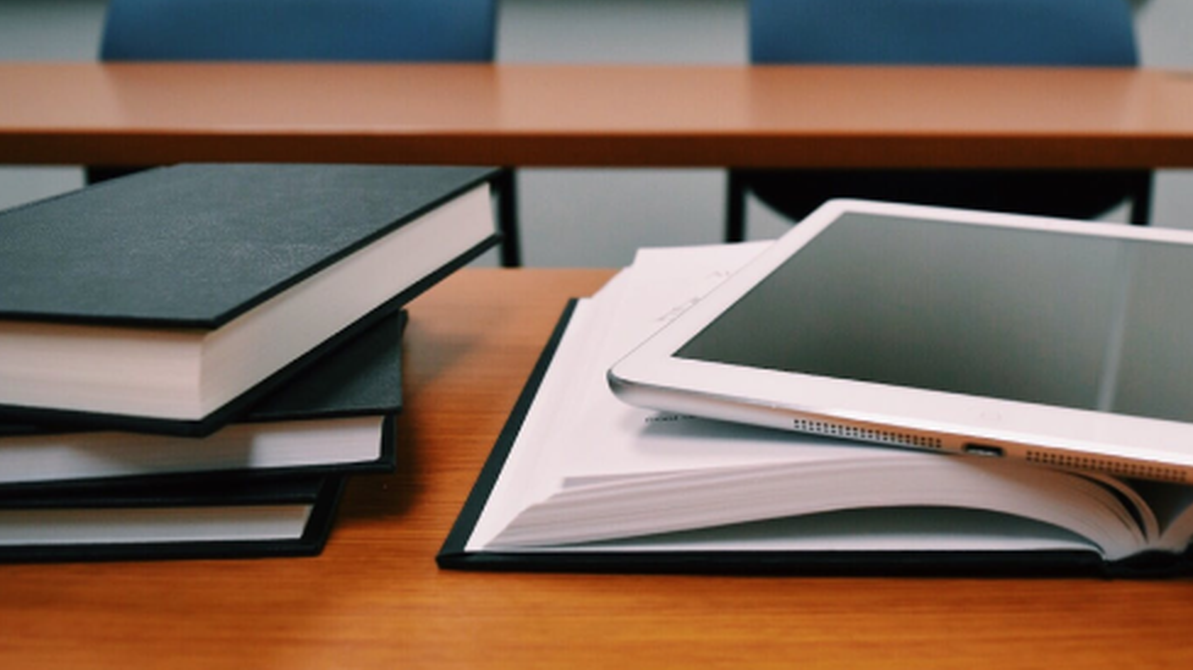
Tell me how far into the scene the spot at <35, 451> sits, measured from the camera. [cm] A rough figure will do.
25 cm
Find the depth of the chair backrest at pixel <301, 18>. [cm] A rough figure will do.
108 cm
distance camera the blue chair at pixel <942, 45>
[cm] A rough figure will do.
110 cm
